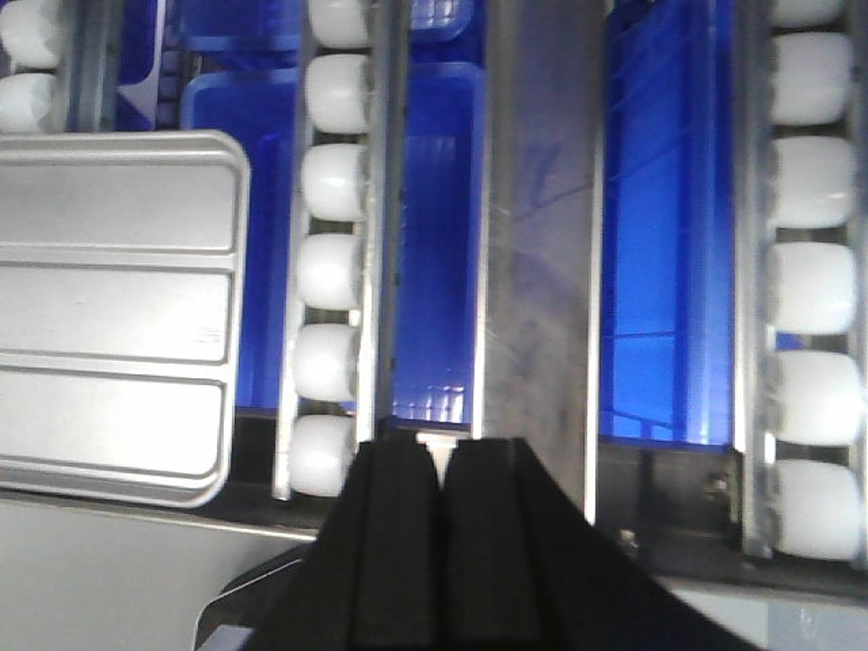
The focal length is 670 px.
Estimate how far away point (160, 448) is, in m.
0.243
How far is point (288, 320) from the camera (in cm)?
25.4
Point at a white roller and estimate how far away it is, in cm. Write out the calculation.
Location: (811, 80)
Opposite edges: (812, 33), (812, 124)
Span in pixels = 124 - 33 = 91 px
Physical span ~ 3.1 cm
Depth = focal length * physical span / span in pixels = 670 * 3.1 / 91 = 22.8 cm
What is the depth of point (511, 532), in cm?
8.8
